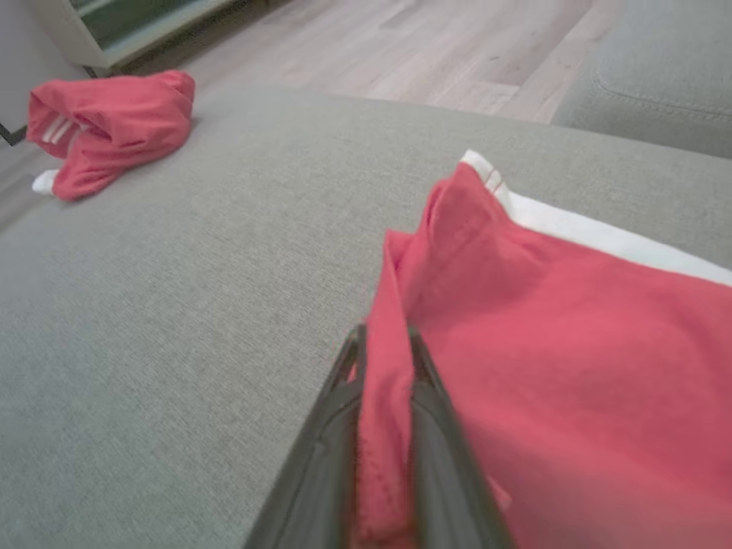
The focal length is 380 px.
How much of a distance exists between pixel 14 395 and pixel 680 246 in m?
0.39

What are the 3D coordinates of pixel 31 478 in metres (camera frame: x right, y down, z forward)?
(-0.179, 0.108, 0.190)

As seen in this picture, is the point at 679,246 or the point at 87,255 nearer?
the point at 679,246

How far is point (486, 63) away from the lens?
117.1 cm

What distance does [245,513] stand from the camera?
147 mm

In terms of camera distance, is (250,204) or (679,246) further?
(250,204)

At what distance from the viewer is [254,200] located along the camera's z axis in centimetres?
28.5

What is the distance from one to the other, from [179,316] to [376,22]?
1735 millimetres

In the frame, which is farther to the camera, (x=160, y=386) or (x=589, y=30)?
(x=589, y=30)

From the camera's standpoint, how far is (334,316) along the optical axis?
196 mm

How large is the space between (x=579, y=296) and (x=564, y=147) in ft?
0.51

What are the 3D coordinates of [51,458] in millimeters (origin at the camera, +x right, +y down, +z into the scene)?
(-169, 98, 193)

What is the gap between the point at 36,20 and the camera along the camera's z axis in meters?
1.60

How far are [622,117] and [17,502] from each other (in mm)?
540

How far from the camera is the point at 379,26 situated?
1.57m

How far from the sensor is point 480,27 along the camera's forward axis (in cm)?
134.7

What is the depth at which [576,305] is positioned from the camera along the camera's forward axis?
0.486ft

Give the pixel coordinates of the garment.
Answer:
[576,367]
